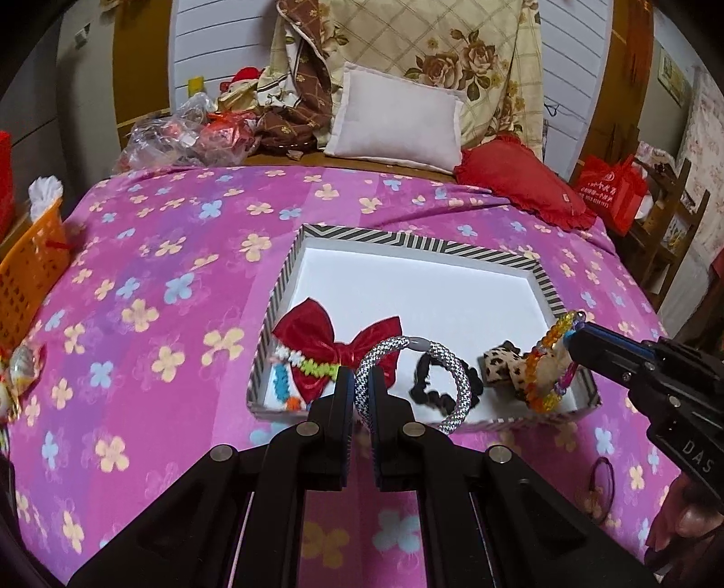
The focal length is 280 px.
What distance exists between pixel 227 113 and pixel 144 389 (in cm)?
83.3

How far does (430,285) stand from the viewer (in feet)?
1.06

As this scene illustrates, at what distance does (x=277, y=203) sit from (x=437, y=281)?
287 millimetres

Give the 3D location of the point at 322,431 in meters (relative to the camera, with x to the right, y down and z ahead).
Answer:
(-0.012, 0.039, 0.079)

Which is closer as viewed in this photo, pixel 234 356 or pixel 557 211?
pixel 234 356

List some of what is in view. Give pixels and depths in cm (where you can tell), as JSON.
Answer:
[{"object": "red bow", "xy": [339, 348], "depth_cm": 22.8}, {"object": "pink flowered bedspread", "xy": [158, 293], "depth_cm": 25.1}, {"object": "colourful beaded bracelet", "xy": [554, 358]}, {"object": "dark hair tie", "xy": [602, 488]}, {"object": "striped box", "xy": [407, 236], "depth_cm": 32.9}, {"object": "leopard bow", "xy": [502, 368], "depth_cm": 22.6}]

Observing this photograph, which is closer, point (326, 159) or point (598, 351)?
point (598, 351)

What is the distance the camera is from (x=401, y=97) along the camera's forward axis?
0.68 metres

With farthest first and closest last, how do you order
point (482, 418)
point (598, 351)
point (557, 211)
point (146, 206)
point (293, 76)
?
point (293, 76), point (557, 211), point (146, 206), point (482, 418), point (598, 351)

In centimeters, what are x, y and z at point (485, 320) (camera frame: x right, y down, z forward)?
(14.1, 1.9, 29.7)

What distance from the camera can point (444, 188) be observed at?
515 mm

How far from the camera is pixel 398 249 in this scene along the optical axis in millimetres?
341

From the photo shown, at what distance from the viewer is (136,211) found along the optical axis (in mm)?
381

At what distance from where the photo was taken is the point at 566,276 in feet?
1.30

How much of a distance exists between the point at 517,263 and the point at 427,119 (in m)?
0.61

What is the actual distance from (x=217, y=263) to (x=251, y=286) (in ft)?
0.20

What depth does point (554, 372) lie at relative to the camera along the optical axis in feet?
0.55

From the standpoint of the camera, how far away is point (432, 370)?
0.810 ft
